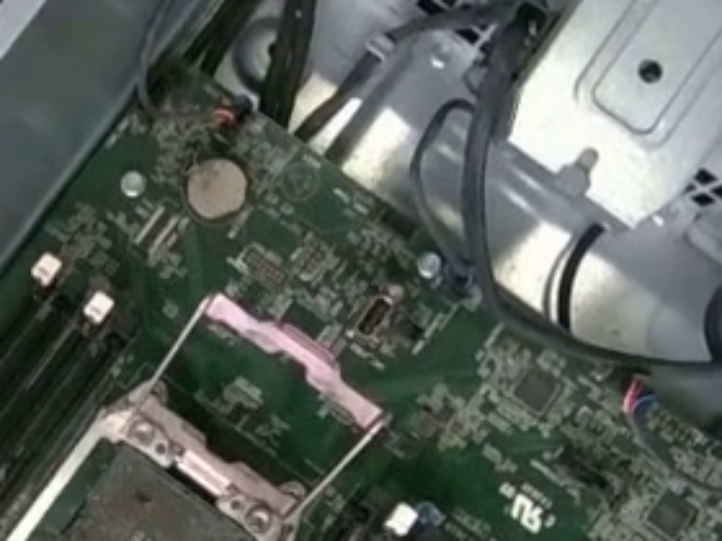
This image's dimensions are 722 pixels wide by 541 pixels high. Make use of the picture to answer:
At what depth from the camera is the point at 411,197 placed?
360 mm

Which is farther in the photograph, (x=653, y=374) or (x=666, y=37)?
(x=653, y=374)

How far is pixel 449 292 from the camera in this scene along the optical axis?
345mm

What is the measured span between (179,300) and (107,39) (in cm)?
9.5

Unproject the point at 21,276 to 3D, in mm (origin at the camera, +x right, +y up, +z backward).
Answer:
(-110, -2, -320)

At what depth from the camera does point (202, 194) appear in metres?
0.330

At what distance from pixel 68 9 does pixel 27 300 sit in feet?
0.435

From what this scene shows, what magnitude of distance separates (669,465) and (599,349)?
0.045 m

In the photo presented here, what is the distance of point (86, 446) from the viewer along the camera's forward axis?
1.043ft

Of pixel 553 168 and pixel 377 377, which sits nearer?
pixel 553 168

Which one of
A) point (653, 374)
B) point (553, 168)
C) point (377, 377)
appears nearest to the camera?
point (553, 168)

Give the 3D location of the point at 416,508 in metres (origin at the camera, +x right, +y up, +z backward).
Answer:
(0.017, -0.077, -0.333)

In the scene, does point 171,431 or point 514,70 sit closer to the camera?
point 514,70

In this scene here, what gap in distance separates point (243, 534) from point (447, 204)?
0.131 m

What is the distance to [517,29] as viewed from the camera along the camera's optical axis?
0.293 m

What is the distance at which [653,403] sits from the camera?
0.352 m

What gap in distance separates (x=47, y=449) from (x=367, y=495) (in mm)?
104

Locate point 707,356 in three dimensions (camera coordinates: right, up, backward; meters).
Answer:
(0.115, -0.030, -0.371)

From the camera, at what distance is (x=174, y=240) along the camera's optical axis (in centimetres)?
33.3

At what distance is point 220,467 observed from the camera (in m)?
0.316

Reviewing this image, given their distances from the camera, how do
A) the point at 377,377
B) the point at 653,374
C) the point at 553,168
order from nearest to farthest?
the point at 553,168
the point at 377,377
the point at 653,374

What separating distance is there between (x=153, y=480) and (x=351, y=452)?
0.212 ft

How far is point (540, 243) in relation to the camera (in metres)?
0.367
